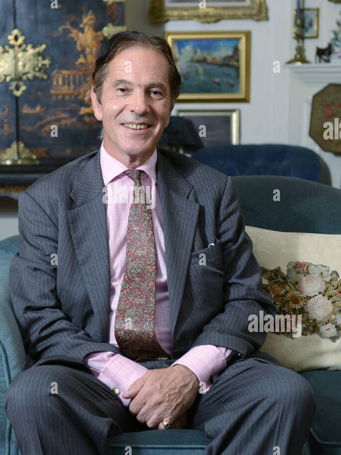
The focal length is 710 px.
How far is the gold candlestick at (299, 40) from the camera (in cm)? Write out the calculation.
Edge pixels: (300, 11), (305, 64)
True size ≈ 32.9 cm
Size in the image = √((305 − 300)² + (64 − 11)²) = 53 px
Depth = focal length × true size / size in the image = 710 × 32.9 / 53 = 440.7 cm
